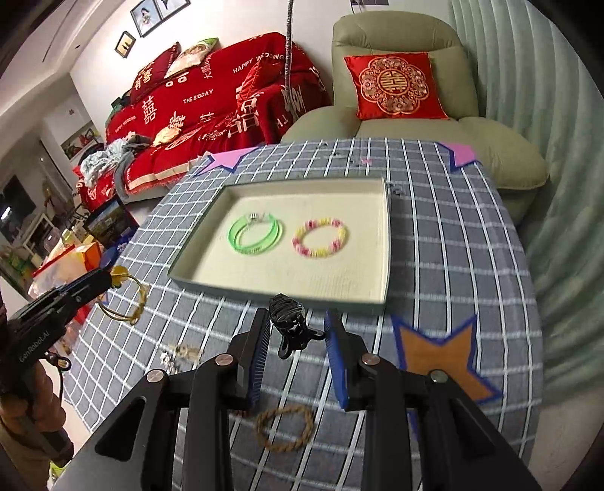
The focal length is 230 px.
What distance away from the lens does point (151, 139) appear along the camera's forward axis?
162.3 cm

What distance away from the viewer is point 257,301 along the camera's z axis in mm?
273

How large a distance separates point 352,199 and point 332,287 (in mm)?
162

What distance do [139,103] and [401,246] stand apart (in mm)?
2526

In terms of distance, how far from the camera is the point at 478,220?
0.272 metres

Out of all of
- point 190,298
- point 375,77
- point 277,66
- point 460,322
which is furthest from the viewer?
point 277,66

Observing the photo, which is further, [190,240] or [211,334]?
[190,240]

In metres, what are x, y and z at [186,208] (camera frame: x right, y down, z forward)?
(-0.246, -0.113, 0.473)

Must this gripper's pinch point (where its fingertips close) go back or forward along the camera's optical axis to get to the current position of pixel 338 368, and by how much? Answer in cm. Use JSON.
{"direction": "back", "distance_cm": 5.4}

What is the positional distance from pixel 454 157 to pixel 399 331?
402mm

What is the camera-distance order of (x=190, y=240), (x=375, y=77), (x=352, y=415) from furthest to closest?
(x=375, y=77) → (x=190, y=240) → (x=352, y=415)

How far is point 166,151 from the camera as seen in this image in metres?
1.231

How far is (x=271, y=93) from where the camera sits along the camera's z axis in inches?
32.37

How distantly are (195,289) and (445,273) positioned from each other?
0.329 meters

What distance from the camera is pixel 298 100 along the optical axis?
3.137 ft

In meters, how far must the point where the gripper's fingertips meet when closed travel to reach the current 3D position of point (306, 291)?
0.144

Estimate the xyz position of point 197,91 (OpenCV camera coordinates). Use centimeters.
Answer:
(-75.5, -128.1, 133.1)

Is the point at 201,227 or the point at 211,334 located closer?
the point at 211,334

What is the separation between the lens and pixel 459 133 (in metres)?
0.610

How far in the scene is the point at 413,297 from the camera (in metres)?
0.234

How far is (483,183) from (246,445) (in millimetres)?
529

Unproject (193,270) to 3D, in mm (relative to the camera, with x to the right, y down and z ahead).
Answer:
(-159, 19, 339)

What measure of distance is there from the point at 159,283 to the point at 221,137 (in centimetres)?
95.9

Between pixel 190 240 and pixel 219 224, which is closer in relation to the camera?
pixel 190 240

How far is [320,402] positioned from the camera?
0.630 ft

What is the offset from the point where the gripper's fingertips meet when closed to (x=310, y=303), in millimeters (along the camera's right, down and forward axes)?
(15, 9, 108)

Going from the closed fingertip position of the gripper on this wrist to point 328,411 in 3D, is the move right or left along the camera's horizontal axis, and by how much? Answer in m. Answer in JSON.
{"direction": "right", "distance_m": 0.030}
